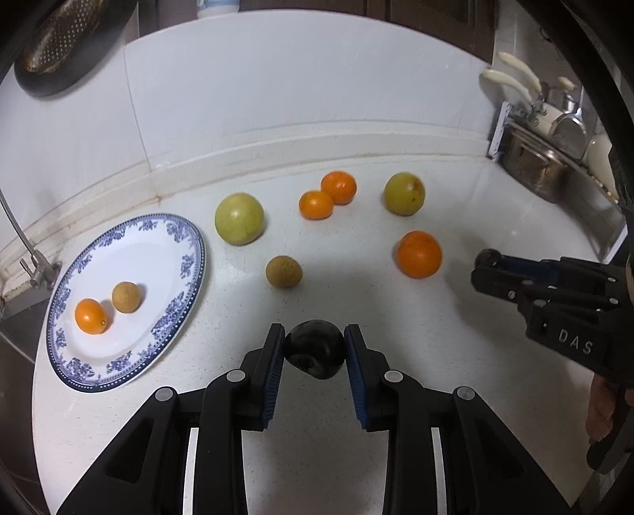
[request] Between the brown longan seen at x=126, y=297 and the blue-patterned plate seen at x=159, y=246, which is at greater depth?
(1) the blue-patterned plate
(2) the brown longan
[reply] (1)
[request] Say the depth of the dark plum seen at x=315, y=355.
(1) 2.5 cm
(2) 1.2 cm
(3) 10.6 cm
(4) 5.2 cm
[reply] (3)
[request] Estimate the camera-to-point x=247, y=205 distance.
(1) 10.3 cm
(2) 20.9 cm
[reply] (2)
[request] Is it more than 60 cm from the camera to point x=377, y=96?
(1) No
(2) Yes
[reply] (1)
